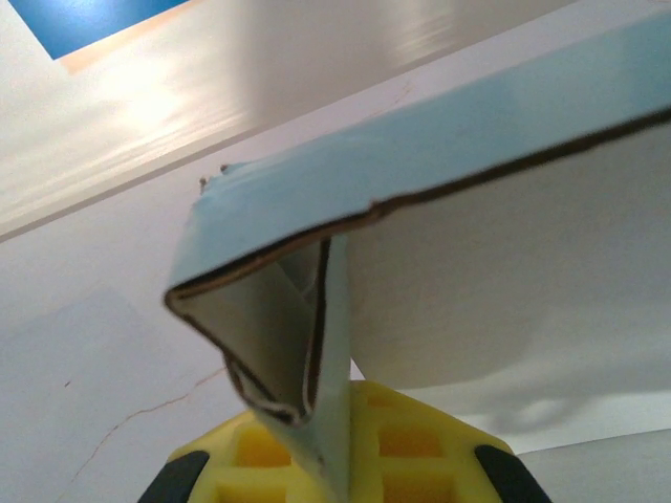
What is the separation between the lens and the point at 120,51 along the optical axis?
15.31 inches

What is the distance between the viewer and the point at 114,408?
8.31 inches

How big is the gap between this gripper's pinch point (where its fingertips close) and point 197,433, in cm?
12.0

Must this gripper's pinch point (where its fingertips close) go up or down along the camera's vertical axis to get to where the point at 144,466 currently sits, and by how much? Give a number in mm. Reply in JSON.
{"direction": "down", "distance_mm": 60}

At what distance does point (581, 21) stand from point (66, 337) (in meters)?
0.491

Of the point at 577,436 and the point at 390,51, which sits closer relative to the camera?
the point at 577,436

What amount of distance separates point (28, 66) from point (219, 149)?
7.28 inches

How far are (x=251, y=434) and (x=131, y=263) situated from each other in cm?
28.7

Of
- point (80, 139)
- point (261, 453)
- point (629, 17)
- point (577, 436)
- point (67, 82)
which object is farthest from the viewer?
point (80, 139)

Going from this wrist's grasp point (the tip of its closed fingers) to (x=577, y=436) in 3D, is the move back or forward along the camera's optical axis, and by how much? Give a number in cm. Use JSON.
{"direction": "forward", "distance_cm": 3.8}

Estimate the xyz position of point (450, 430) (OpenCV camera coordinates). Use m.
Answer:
(0.019, 0.030, 0.069)

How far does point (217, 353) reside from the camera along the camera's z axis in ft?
0.708

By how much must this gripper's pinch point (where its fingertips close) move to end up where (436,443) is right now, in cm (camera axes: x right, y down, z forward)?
(1.5, -0.4, -2.7)

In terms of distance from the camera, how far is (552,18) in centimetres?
39.6

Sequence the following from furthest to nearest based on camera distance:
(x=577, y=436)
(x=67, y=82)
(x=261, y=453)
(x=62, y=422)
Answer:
1. (x=67, y=82)
2. (x=62, y=422)
3. (x=577, y=436)
4. (x=261, y=453)

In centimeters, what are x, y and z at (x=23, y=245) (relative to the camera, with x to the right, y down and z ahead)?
(-32.0, -0.5, 41.8)

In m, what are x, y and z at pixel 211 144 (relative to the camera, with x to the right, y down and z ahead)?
(-0.138, -0.118, 0.455)

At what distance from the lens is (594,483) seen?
4.87 inches

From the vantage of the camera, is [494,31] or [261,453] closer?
[261,453]

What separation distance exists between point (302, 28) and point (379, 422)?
0.420 metres

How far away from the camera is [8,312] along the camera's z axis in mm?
324

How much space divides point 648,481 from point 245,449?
4.92 inches

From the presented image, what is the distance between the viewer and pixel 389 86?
0.404m

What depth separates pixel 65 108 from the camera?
1.342 feet

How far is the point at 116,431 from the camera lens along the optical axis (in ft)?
0.655

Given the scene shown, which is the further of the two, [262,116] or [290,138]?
[262,116]

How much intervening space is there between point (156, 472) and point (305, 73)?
15.07 inches
